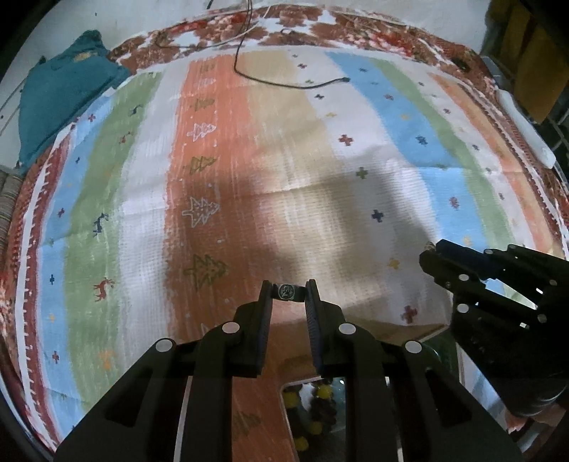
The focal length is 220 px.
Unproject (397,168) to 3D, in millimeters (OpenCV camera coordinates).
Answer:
(142, -85, 249)

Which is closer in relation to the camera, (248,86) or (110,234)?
(110,234)

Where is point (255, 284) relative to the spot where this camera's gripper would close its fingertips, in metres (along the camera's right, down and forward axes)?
(-0.030, 0.010, 0.062)

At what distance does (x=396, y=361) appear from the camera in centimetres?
6.1

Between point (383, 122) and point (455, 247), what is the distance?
24.5 centimetres

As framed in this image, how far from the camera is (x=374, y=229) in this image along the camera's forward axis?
0.223 meters

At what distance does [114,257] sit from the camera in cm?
18.8

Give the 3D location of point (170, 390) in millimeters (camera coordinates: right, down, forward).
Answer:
(-36, 47, 47)

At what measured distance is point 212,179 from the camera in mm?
231

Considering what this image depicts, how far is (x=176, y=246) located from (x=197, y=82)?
0.315 m

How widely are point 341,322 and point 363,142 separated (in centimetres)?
25.7

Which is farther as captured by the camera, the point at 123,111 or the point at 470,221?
the point at 123,111

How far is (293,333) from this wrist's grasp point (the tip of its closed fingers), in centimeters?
7.2

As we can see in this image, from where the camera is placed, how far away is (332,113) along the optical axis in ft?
0.941

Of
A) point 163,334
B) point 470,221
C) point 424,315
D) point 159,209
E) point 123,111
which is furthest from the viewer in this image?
point 123,111

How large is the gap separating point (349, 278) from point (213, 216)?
150 millimetres

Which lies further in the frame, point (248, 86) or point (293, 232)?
point (248, 86)

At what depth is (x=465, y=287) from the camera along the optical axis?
0.093 meters

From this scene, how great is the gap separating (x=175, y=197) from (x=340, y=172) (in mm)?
191

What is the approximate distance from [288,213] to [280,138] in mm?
107

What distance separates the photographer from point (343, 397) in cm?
15.4

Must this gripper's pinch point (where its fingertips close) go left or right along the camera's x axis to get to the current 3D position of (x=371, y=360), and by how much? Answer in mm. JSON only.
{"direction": "right", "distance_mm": 27}

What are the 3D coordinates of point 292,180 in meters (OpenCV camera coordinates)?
(0.005, -0.060, 0.238)

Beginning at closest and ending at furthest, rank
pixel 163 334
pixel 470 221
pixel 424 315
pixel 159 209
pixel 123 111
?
pixel 163 334
pixel 424 315
pixel 159 209
pixel 470 221
pixel 123 111

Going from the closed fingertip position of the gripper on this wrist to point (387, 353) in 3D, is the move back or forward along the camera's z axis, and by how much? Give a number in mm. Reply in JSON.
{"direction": "back", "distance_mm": 65}

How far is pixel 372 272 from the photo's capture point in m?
0.206

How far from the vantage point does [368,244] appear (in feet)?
0.710
